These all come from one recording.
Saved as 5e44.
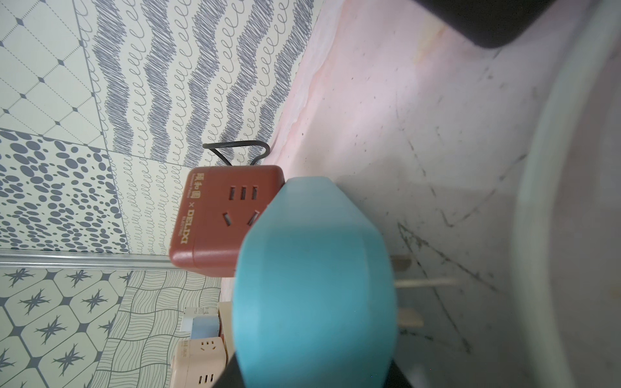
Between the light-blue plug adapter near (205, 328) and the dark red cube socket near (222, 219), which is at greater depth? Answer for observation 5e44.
The light-blue plug adapter.
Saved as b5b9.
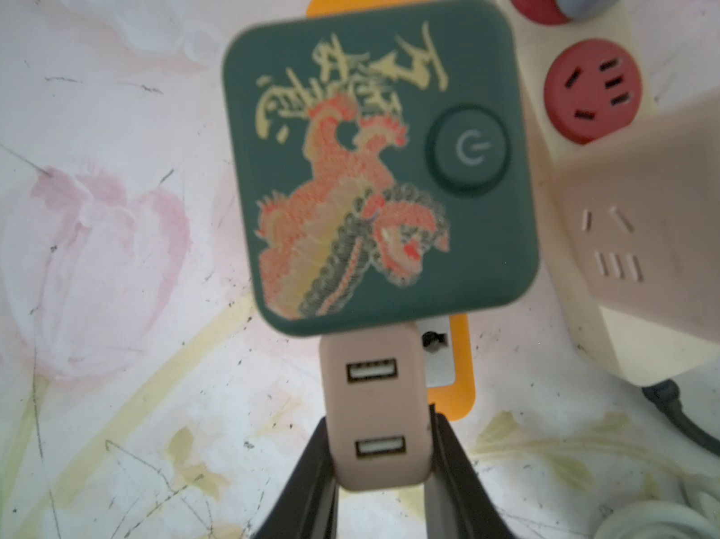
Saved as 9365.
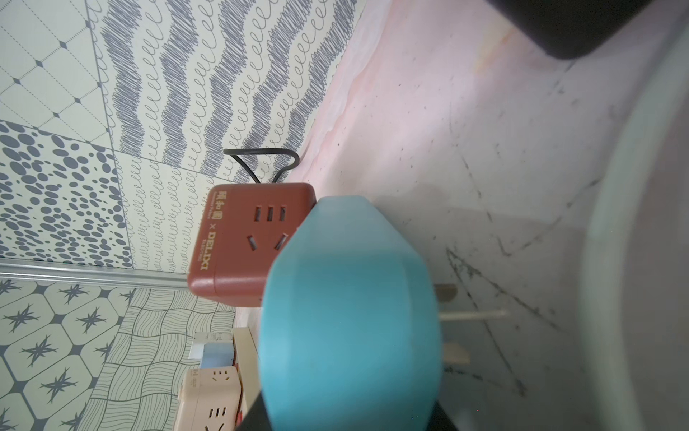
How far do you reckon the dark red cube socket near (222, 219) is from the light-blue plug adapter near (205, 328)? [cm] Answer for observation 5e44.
Approximately 34.7 cm.
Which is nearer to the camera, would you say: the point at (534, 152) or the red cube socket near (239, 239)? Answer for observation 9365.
The point at (534, 152).
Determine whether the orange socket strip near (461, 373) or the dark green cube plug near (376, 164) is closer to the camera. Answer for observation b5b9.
The dark green cube plug.
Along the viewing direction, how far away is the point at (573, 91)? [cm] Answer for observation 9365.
Approximately 7.5 cm.
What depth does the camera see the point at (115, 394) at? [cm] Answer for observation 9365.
Approximately 51.7 cm.
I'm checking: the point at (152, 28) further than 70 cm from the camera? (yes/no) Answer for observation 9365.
No.
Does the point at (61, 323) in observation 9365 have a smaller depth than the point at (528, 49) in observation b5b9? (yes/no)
No.
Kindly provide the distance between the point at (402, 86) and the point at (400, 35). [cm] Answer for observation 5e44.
Approximately 3.1 cm.
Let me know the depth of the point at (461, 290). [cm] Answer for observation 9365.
Approximately 9.9 cm.
